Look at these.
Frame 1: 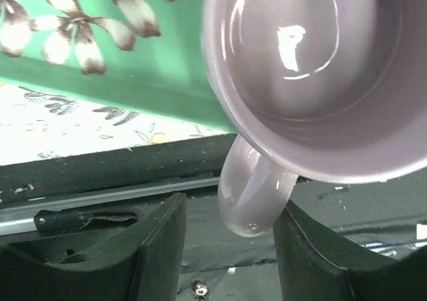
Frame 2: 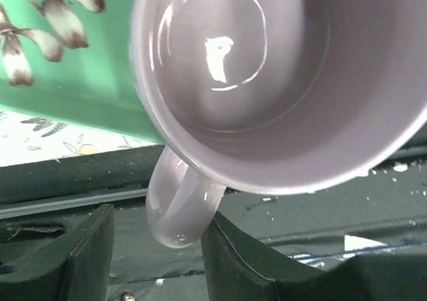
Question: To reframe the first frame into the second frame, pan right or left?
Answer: right

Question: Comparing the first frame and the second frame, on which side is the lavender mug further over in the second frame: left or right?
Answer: left

